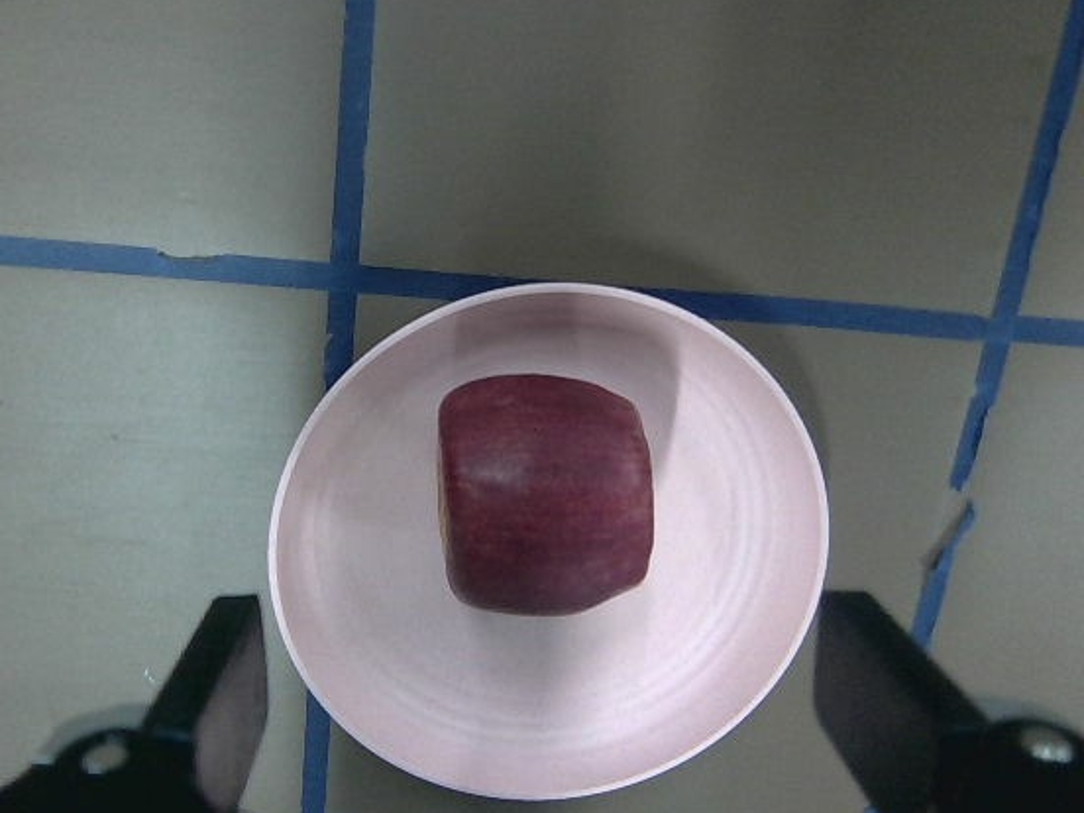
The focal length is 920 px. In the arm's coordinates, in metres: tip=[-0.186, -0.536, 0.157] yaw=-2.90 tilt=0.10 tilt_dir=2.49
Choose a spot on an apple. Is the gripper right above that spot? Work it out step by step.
Apple: pixel (544, 460)
Spot straight below the gripper: (493, 412)
Gap right in the image ≈ 0.014 m
Gap up in the image ≈ -0.011 m
Image right, in the arm's axes = (cos(yaw), sin(yaw)) = (cos(-2.90), sin(-2.90)) = (-0.971, -0.239)
Image up, in the arm's axes = (-sin(yaw), cos(yaw)) = (0.239, -0.971)
Move = gap right × image right + gap up × image up = 0.014 × (-0.971, -0.239) + (-0.011) × (0.239, -0.971) = (-0.016, 0.007) m
New position = tip + move = (-0.186, -0.536) + (-0.016, 0.007) = (-0.202, -0.529) m
Length of the move = √((-0.016)² + 0.007²) = 0.017 m
Lined up (within 0.02 m)? 0.017 < 0.02, so yes
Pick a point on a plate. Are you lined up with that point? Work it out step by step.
Plate: pixel (497, 705)
Spot straight below the gripper: (493, 412)
Gap right in the image ≈ 0.004 m
Gap up in the image ≈ -0.139 m
Image right, in the arm's axes = (cos(yaw), sin(yaw)) = (cos(-2.90), sin(-2.90)) = (-0.971, -0.239)
Image up, in the arm's axes = (-sin(yaw), cos(yaw)) = (0.239, -0.971)
Move = gap right × image right + gap up × image up = 0.004 × (-0.971, -0.239) + (-0.139) × (0.239, -0.971) = (-0.037, 0.134) m
New position = tip + move = (-0.186, -0.536) + (-0.037, 0.134) = (-0.223, -0.402) m
Length of the move = √((-0.037)² + 0.134²) = 0.139 m
Lined up (within 0.02 m)? 0.139 ≥ 0.02, so no
